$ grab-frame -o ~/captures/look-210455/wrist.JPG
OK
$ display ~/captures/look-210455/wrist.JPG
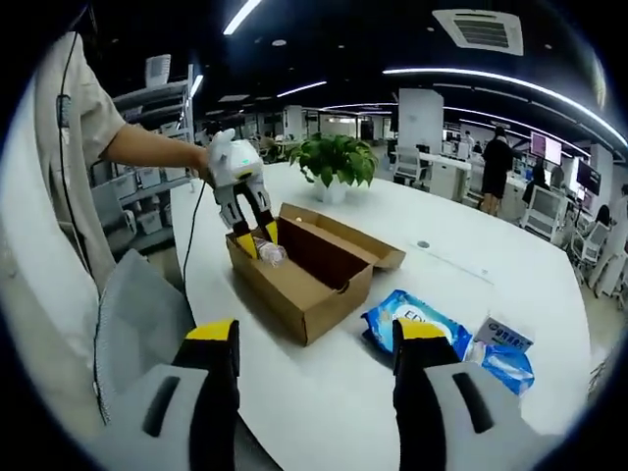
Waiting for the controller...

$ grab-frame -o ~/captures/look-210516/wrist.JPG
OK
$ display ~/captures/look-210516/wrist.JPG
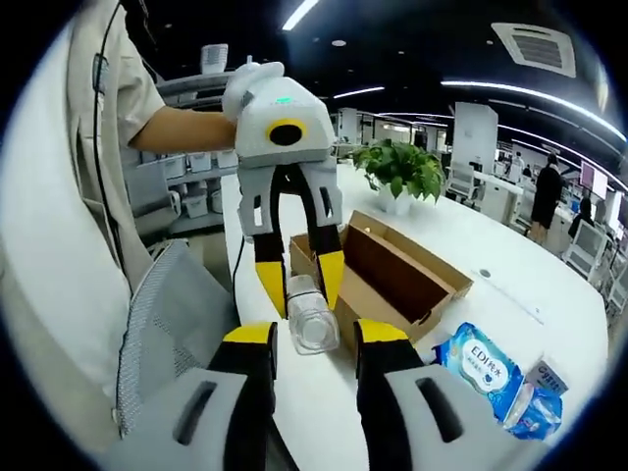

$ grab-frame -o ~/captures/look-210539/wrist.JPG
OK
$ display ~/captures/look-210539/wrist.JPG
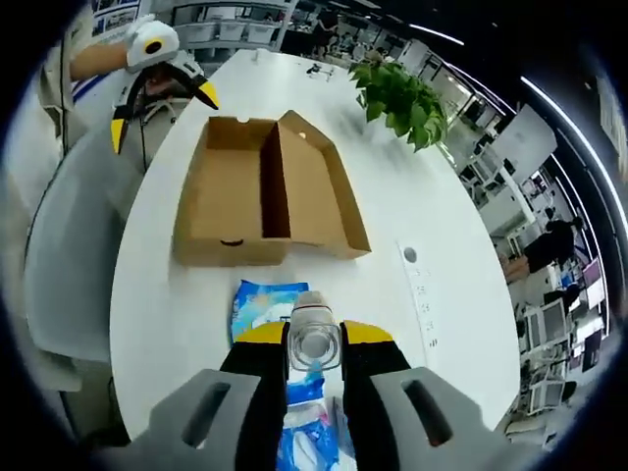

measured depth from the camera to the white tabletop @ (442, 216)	0.58 m
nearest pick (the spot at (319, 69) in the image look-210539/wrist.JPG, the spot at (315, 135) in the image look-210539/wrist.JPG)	The spot at (315, 135) in the image look-210539/wrist.JPG
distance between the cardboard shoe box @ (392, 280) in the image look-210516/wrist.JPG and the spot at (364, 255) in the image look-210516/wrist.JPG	0.09 m
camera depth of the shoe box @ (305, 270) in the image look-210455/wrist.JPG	0.47 m
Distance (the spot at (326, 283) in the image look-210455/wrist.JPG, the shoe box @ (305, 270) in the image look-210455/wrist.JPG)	0.06 m
